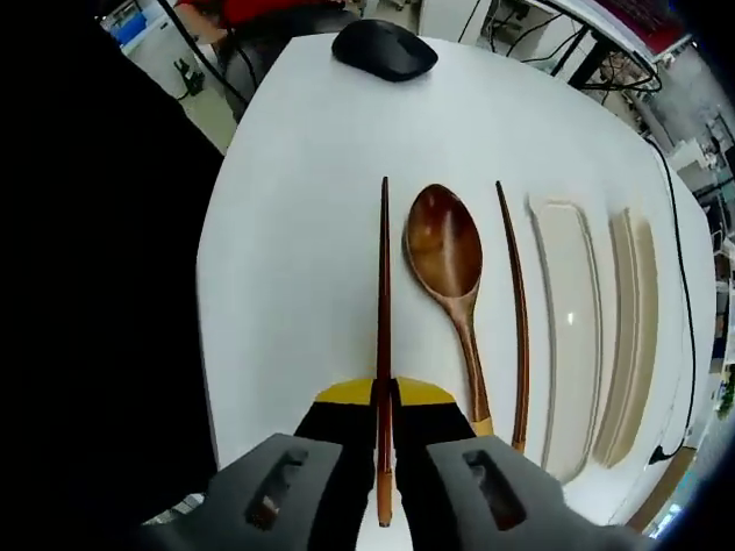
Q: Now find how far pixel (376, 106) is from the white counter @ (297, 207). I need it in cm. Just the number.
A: 9.5
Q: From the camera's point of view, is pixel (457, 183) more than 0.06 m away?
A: yes
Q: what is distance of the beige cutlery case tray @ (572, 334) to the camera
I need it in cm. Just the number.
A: 12.0
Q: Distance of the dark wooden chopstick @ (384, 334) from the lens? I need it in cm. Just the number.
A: 12.4
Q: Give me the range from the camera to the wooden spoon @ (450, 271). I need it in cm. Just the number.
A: 11.9
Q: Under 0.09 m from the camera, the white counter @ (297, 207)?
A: no
